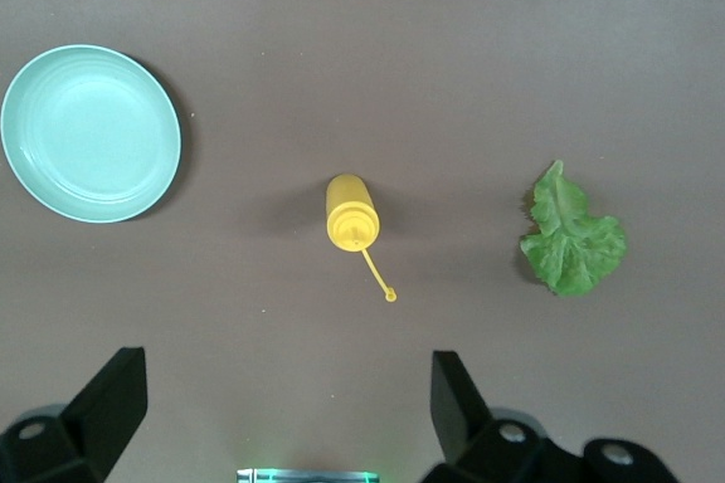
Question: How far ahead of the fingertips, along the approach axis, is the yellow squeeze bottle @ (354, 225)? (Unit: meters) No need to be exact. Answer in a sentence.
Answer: Only counting the approach direction, the yellow squeeze bottle @ (354, 225) is forward of the fingertip plane by 0.27 m.

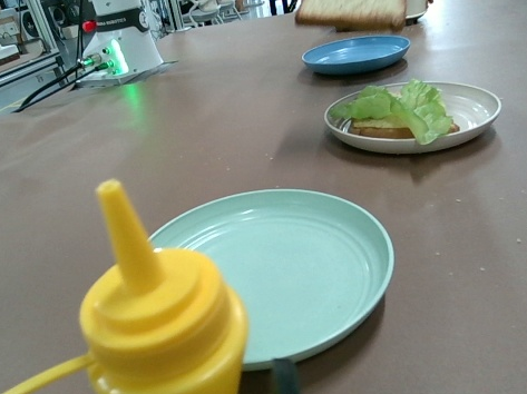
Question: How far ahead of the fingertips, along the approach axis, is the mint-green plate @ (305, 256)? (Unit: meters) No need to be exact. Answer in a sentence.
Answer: Only counting the approach direction, the mint-green plate @ (305, 256) is forward of the fingertip plane by 0.18 m.

